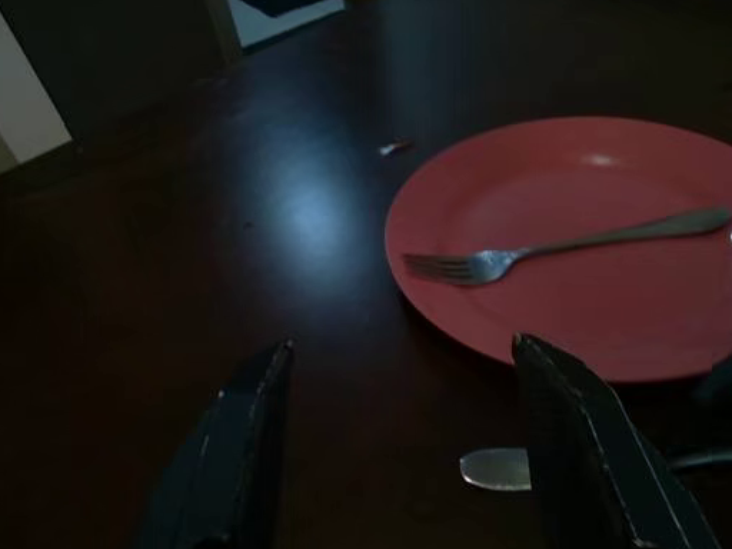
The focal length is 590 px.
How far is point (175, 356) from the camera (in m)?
0.306
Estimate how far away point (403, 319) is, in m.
0.296
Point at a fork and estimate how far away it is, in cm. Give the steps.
Pixel: (561, 245)
Edges: (417, 273), (729, 225)
Apparent span = √((729 − 417)² + (273 − 225)²) = 316 px
Physical span ≈ 15.8 cm
Distance from the camera = focal length × physical span ÷ apparent span = 590 × 15.8 ÷ 316 = 29.5 cm
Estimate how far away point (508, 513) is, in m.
0.217
